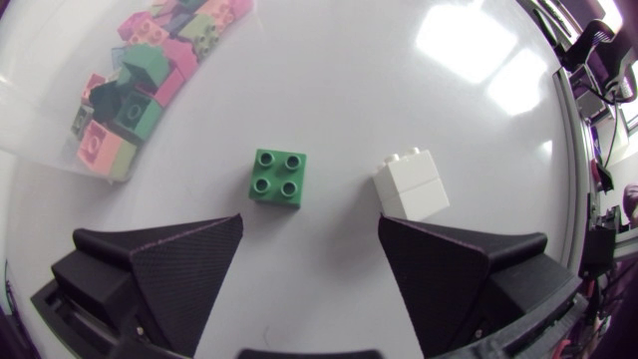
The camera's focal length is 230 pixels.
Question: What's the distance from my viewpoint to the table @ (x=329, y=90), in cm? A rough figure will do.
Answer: I'd say 17 cm.

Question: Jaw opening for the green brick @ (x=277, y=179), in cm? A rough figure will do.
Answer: Maybe 3 cm.

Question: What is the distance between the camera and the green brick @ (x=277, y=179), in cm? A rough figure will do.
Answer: The depth is 13 cm.

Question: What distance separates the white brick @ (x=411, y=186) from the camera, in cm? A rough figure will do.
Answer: It's 12 cm away.

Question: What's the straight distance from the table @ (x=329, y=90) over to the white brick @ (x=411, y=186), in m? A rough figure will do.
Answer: Roughly 0.10 m.

